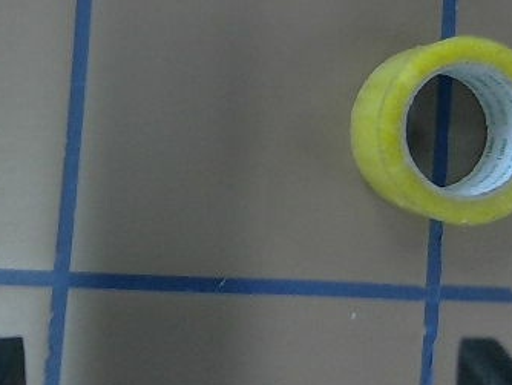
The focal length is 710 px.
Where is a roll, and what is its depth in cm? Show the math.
Position in the image: (508, 174)
Edges: (453, 37), (453, 223)
Apparent size = 223 − 37 = 186 px
Real size ≈ 9.5 cm
Distance = focal length × real size ÷ apparent size = 710 × 9.5 ÷ 186 = 36.3 cm
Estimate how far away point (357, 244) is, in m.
0.387
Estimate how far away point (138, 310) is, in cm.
37.1
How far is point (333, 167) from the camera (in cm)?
38.7
